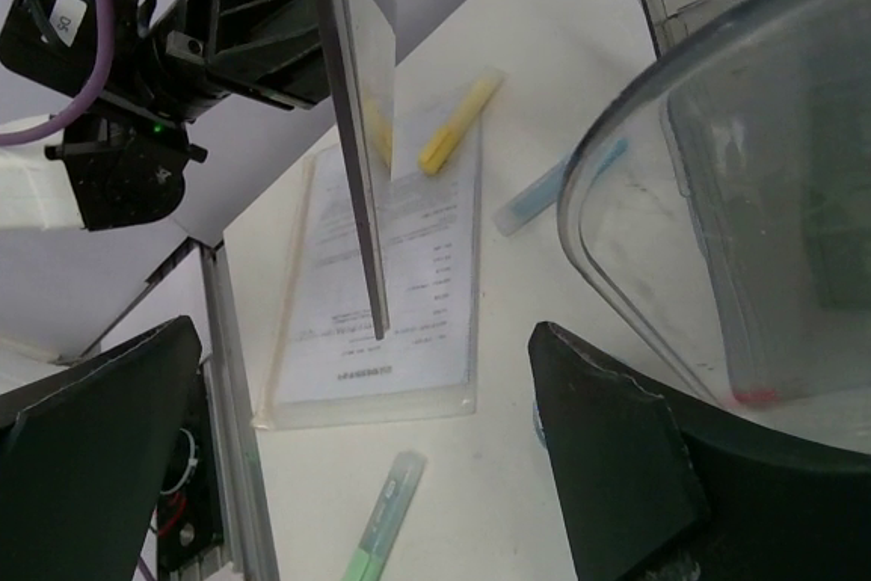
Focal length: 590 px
1. A horizontal line sweeps down the photo from the top edge. Which of the green highlighter located at (366, 566) or the yellow highlighter located at (446, 139) does it touch first? Return JSON.
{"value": "the yellow highlighter"}
2. Reading the picture downward from its upper edge, which comes last, the green highlighter located at (366, 566) or the yellow highlighter located at (446, 139)? Return JSON.
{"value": "the green highlighter"}
